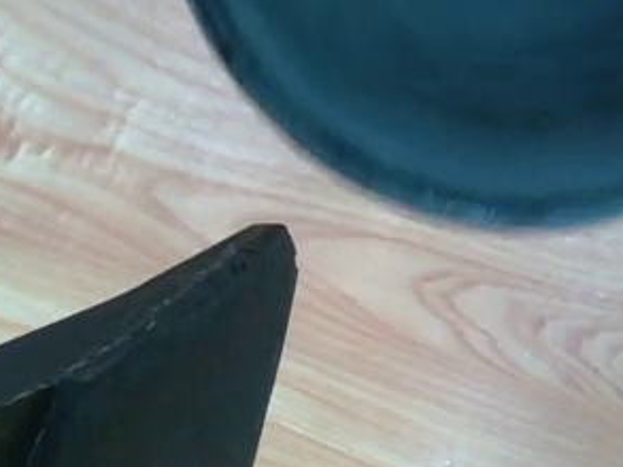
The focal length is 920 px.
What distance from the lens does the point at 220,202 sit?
216 mm

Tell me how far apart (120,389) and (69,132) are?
0.123 meters

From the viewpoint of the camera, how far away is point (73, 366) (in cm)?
9.7

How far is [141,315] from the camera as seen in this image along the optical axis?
112 millimetres

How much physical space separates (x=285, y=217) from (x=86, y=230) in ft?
0.147

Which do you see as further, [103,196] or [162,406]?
[103,196]

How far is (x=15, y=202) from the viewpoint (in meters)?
0.224

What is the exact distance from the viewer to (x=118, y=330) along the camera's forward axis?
0.352 ft

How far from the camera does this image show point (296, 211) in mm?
214

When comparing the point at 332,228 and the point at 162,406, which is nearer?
the point at 162,406

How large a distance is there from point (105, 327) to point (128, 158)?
110 millimetres

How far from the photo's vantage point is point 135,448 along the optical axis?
104mm

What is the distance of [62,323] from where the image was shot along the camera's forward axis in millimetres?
112

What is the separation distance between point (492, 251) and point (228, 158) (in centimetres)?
6.2

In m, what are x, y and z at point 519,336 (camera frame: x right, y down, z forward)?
(0.050, 0.025, 0.221)

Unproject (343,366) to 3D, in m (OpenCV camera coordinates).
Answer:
(0.009, 0.032, 0.234)

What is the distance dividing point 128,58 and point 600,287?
0.380 feet

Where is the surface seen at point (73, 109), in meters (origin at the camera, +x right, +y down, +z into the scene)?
(-0.048, -0.027, 0.210)

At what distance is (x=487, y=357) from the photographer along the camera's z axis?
0.226 metres

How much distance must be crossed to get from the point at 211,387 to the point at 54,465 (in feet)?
0.119
